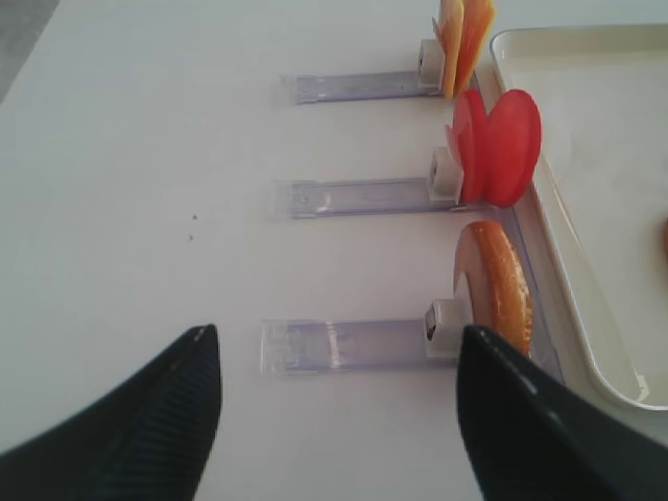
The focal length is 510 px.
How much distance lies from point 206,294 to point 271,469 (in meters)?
0.127

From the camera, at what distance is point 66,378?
13.14 inches

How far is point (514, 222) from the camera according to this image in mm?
383

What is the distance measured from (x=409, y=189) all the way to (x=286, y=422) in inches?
7.95

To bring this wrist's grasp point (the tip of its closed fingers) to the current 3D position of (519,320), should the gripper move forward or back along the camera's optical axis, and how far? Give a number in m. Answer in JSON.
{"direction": "forward", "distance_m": 0.122}

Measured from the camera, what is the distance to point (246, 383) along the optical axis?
326 millimetres

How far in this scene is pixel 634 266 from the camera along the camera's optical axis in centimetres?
36.2

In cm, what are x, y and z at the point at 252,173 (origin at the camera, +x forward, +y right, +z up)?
(43.3, -7.1, 4.5)

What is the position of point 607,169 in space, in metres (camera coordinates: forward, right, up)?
(0.416, 0.220, 0.047)

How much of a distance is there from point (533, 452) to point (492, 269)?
181 millimetres

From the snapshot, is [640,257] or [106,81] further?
[106,81]

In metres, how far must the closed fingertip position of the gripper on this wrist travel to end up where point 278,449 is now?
0.210

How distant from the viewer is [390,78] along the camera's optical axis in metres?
0.498

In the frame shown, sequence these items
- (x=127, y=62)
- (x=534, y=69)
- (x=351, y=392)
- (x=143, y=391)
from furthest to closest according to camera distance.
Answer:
1. (x=127, y=62)
2. (x=534, y=69)
3. (x=351, y=392)
4. (x=143, y=391)

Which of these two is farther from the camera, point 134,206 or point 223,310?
point 134,206

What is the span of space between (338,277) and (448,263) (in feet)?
0.263

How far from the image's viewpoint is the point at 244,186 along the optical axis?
42.5cm

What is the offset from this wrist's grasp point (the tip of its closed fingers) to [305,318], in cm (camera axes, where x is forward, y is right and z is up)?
(22.9, -2.2, -3.5)

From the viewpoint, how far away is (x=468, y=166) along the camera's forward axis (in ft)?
1.174

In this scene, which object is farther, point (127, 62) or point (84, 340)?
point (127, 62)

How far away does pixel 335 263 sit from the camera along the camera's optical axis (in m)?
0.376

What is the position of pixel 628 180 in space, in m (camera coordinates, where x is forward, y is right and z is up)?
(0.408, 0.232, 0.037)

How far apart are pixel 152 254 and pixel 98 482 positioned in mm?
345

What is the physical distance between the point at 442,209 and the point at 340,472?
0.669ft

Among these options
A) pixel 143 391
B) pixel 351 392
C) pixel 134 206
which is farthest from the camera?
pixel 134 206

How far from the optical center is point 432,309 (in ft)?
1.006

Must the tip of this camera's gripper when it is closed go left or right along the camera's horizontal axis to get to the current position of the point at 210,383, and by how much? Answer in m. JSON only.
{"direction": "left", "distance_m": 0.028}
